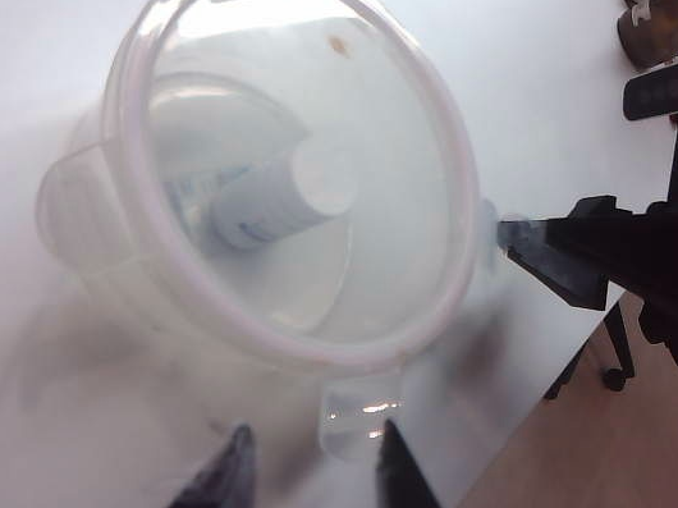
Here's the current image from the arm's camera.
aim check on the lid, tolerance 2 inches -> yep
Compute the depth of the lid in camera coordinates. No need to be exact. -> roughly 8 inches
